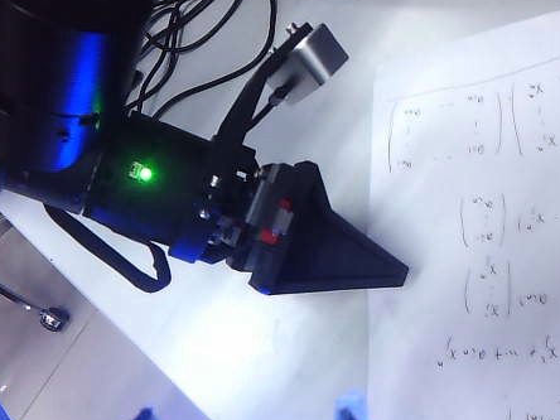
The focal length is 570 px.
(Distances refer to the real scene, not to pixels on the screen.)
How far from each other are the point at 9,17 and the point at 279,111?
25.8 cm

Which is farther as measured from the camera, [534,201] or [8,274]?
[8,274]

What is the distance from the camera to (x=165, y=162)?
0.850ft

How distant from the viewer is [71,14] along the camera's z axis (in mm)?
200

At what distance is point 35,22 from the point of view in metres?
0.194

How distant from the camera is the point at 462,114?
34.6cm

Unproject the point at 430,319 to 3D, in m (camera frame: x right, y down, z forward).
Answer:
(0.080, 0.058, 0.304)

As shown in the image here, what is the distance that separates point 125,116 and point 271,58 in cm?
7.3

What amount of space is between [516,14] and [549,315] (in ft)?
0.635

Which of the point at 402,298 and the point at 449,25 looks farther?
the point at 449,25

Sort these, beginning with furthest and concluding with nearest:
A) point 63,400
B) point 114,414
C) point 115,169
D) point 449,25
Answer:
1. point 63,400
2. point 114,414
3. point 449,25
4. point 115,169

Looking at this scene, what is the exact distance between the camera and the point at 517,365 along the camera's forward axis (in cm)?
27.2

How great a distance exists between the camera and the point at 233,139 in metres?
0.263

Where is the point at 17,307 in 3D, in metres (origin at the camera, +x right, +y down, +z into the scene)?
(-0.830, 0.306, 1.864)

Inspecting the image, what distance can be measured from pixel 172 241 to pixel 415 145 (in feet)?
0.555

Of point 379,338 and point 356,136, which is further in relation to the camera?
point 356,136

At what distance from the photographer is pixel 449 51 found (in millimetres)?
372

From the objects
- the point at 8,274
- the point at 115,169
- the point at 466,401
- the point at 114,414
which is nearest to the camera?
the point at 115,169

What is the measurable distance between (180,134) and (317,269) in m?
0.090

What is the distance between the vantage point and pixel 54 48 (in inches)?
7.94

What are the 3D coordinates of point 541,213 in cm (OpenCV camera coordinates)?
(13.6, 0.2, 29.6)

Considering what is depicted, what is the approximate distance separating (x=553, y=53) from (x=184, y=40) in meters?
0.339

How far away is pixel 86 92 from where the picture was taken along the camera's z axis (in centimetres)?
22.1
